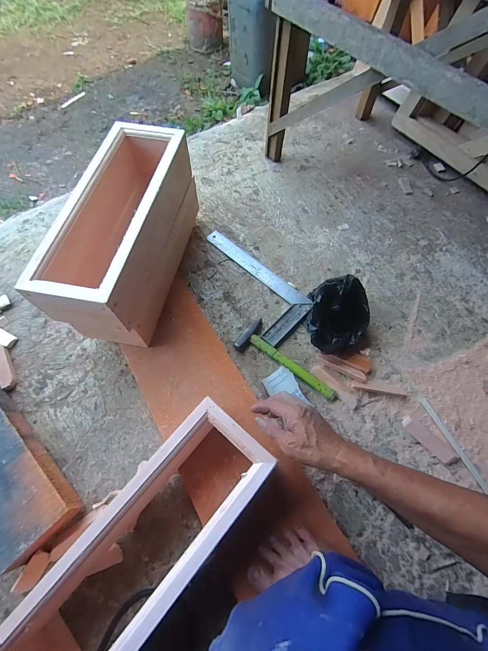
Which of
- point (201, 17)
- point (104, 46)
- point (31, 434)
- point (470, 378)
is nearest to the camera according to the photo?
point (31, 434)

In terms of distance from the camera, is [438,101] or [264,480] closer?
[264,480]

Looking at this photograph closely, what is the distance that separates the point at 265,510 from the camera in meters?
0.499

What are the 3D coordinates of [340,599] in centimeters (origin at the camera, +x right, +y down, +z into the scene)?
(5.9, 16.6, 17.7)

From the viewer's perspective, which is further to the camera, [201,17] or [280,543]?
[201,17]

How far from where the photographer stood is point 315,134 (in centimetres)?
101.2

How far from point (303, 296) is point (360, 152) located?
0.611m

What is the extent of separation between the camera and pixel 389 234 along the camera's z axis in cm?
81.5

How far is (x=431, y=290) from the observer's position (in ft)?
2.407

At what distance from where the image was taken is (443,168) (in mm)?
913

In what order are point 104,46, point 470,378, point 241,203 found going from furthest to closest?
point 104,46 → point 241,203 → point 470,378

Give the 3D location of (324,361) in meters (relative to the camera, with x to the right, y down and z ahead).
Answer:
(0.178, 0.080, 0.647)

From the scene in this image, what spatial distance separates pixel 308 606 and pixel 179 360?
49.4cm

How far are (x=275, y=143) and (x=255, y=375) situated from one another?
2.358 feet

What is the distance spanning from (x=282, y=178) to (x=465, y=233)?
0.547 m

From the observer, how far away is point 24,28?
5.470 ft

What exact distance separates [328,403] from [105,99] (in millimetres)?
1559

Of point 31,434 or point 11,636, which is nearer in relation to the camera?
point 11,636

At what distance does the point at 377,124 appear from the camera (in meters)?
1.015

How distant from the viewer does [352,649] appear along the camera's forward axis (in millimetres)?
153

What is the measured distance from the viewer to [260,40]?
1093 millimetres

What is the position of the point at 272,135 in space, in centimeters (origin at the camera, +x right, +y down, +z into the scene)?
(8.5, -57.2, 88.2)

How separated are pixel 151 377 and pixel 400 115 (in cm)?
113.8
